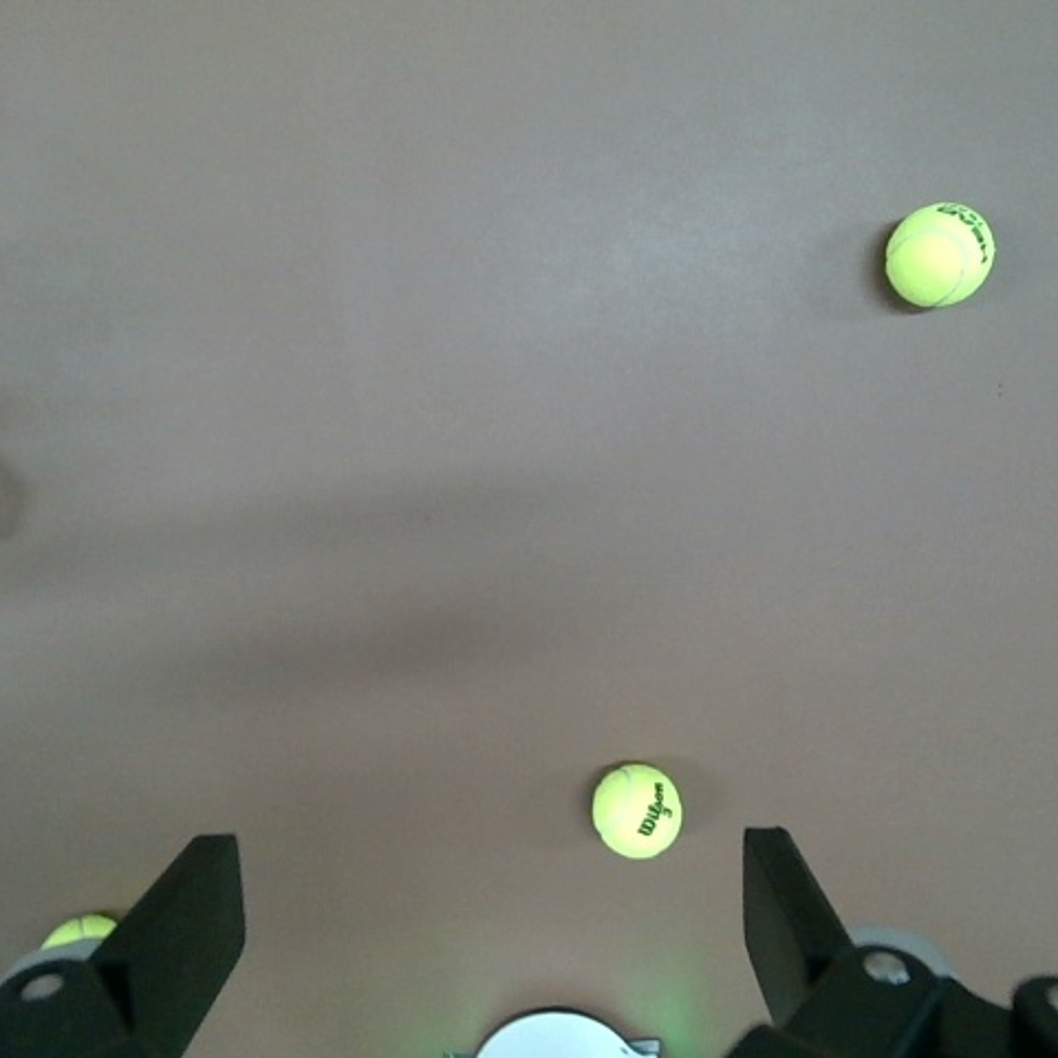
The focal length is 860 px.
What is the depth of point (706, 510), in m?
0.643
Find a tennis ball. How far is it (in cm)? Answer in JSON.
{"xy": [944, 243], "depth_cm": 54.9}
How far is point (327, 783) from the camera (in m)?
0.691
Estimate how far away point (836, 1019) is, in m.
0.096
